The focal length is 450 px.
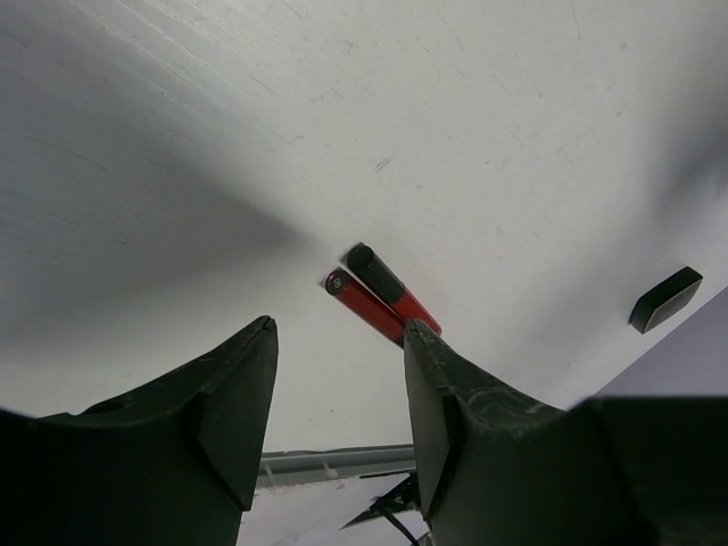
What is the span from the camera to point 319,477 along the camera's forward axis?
378 mm

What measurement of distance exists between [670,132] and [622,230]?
0.266 feet

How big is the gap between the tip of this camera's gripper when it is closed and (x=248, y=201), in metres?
0.06

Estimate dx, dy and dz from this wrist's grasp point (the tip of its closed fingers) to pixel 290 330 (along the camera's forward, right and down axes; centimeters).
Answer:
(7.3, -2.7, 1.0)

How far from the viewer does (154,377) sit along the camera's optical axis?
0.656ft

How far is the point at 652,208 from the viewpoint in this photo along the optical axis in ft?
1.06

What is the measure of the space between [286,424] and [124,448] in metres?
0.25

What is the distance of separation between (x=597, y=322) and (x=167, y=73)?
44.7cm

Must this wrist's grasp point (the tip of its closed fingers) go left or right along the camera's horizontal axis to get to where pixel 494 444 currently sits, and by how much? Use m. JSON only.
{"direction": "right", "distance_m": 0.021}

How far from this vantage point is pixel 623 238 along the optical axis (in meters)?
0.33

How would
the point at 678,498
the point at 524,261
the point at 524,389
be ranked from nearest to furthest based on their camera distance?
the point at 678,498 → the point at 524,261 → the point at 524,389

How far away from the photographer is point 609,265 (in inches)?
14.09

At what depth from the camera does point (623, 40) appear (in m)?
0.19

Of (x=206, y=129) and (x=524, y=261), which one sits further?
(x=524, y=261)

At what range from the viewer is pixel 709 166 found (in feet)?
1.04

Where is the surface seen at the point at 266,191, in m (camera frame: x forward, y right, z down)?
(0.161, -0.032, -0.031)

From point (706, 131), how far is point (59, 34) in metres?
0.34

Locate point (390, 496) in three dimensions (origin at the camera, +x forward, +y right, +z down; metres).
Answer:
(0.511, 0.041, 0.252)

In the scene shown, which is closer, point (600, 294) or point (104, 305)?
point (104, 305)

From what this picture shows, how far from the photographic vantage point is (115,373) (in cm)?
18.8

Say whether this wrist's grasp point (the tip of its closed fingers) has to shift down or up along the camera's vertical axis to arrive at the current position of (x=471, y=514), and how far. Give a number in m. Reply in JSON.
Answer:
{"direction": "down", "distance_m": 0.020}

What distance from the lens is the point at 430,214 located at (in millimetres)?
211

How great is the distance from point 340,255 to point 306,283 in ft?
0.07

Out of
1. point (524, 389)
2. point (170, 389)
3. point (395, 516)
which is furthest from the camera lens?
point (395, 516)

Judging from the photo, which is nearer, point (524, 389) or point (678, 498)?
point (678, 498)

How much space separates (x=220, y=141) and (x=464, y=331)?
22.7 centimetres

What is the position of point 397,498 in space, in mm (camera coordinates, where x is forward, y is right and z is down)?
(524, 50, 261)
